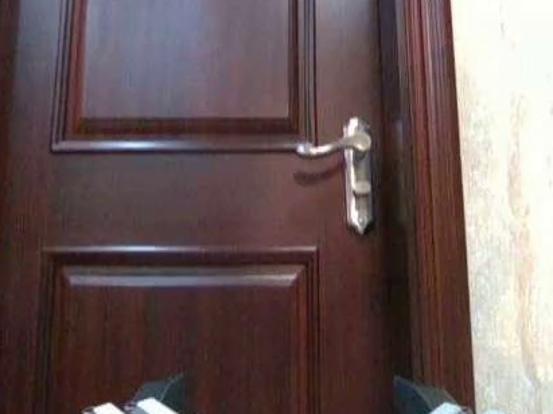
> What's the camera depth reading for point (503,277)?
A: 39.7 cm
B: 26.3 cm
C: 60.0 cm
C: 60.0 cm
> Estimate depth: point (308,371).
A: 19.6 cm
B: 36.0 cm
C: 66.4 cm
D: 122.2 cm
C: 66.4 cm
> Q: distance between point (2,168) and point (308,371)?
A: 13.4 cm
B: 55.2 cm
C: 27.2 cm
D: 6.6 cm
B: 55.2 cm
> Point (163,174) from point (293,200), distance?
A: 11.1 cm
B: 21.4 cm
C: 41.2 cm
B: 21.4 cm
> Depth estimate for point (163,174), please.
A: 71.1 cm
B: 122.3 cm
A: 71.1 cm
> please estimate depth for point (233,346)
A: 320.6 cm
B: 66.7 cm
C: 112.5 cm
D: 190.0 cm
B: 66.7 cm
> Tell me the distance between the camera and point (2,168).
A: 130.2 cm
B: 444.7 cm
C: 70.4 cm
D: 240.6 cm
C: 70.4 cm
